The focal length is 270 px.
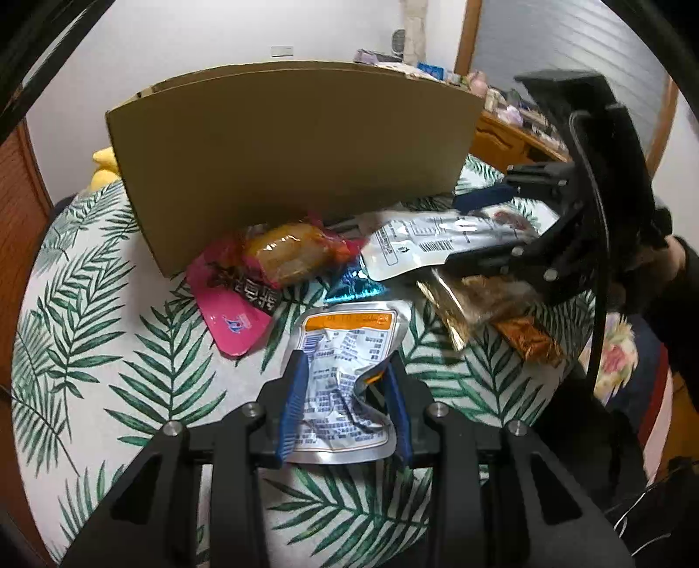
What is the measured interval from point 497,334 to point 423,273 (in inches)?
2.72

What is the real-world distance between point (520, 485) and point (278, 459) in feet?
0.218

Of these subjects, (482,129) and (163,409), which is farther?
(482,129)

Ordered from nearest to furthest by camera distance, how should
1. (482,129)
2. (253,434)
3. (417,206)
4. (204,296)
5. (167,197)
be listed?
(253,434) → (167,197) → (204,296) → (417,206) → (482,129)

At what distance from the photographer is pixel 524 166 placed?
0.603 ft

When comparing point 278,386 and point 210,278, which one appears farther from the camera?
point 210,278

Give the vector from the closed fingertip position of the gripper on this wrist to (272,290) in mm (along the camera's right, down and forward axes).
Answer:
(-41, -34, 13)

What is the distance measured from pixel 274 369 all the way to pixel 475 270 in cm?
13.1

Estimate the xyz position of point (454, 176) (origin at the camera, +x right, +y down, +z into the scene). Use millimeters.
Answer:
(119, -127, 263)

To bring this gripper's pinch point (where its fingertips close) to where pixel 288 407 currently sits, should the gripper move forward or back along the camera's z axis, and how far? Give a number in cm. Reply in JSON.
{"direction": "back", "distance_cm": 4.7}

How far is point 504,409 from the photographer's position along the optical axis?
12.6cm

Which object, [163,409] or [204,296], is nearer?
[163,409]

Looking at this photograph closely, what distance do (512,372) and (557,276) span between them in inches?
2.83

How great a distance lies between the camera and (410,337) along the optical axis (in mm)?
155

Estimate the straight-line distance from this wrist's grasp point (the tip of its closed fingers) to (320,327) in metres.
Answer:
0.021

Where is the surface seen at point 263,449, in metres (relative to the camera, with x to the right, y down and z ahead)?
(-0.024, 0.045, 0.063)

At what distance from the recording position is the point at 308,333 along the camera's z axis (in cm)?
13.4

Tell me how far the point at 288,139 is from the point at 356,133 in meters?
0.049

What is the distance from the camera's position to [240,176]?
0.142m

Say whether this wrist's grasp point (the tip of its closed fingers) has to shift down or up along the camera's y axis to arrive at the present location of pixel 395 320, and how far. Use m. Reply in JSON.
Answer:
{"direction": "up", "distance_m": 0.020}

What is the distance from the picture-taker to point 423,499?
3.70 inches

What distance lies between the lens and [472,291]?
0.158 metres

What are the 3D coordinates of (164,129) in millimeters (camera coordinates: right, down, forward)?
(-92, -80, 93)

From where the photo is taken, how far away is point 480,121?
43.80 inches

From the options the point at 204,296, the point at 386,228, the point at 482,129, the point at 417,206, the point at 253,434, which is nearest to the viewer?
the point at 253,434

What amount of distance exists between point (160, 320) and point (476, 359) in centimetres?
20.1

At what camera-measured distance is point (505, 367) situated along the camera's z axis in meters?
0.145
